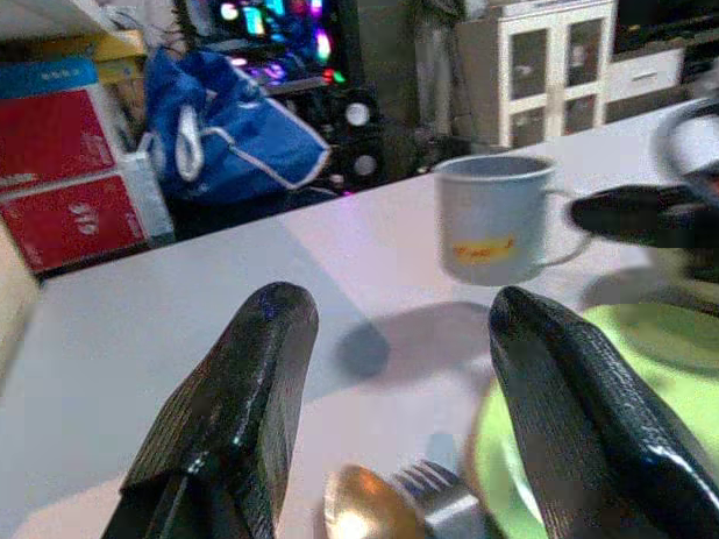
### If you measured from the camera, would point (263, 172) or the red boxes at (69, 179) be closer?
The red boxes at (69, 179)

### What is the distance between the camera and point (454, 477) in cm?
23.6 cm

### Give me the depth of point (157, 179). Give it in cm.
68.0 cm

